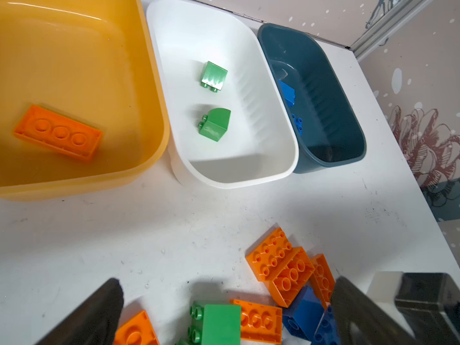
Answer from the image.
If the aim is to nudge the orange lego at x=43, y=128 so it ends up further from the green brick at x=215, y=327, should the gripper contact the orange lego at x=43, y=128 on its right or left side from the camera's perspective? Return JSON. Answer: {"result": "right"}
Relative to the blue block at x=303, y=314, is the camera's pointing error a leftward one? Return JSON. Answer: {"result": "yes"}
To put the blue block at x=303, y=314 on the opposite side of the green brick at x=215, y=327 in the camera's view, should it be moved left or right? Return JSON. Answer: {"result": "left"}
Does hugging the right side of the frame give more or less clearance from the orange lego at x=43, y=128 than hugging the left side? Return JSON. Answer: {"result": "more"}
